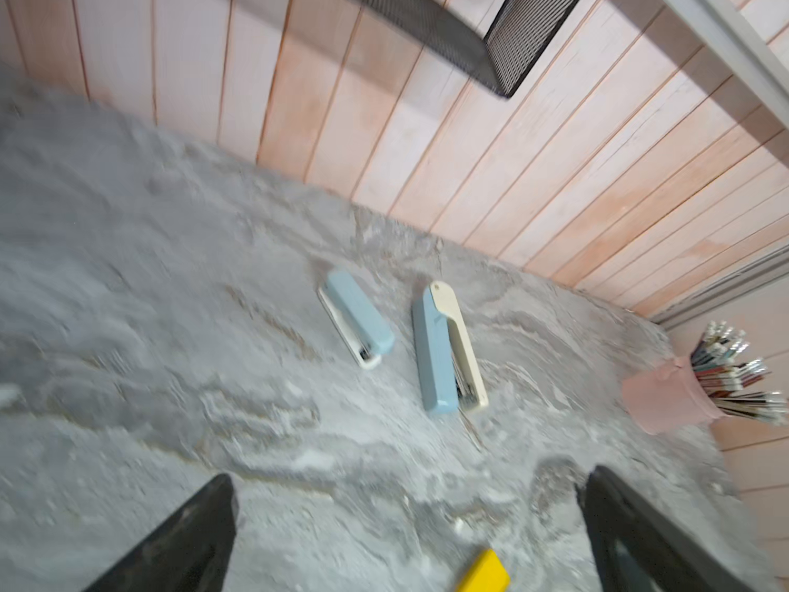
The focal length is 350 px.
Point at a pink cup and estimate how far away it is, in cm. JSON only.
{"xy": [668, 402], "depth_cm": 52.5}
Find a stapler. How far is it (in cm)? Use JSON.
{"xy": [365, 332], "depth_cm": 35.5}
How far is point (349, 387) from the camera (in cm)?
36.5
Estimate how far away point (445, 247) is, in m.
0.555
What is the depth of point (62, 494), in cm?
23.4
